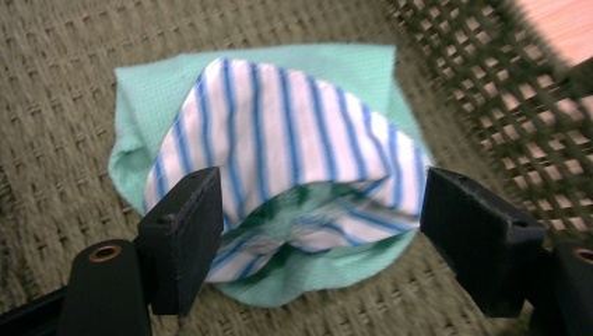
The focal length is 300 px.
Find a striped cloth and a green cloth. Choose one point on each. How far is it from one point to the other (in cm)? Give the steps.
Striped cloth: at (322, 165), depth ≈ 12.4 cm
Green cloth: at (354, 66), depth ≈ 16.6 cm
Difference across the image ≈ 5.9 cm
Depth difference = 16.6 - 12.4 = 4.2 cm
Straight-line distance = √(difference across the image² + depth difference²) = √(5.9² + 4.2²) = 7.2 cm
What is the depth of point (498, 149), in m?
0.176
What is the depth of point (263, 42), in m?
0.194
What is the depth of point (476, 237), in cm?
7.5
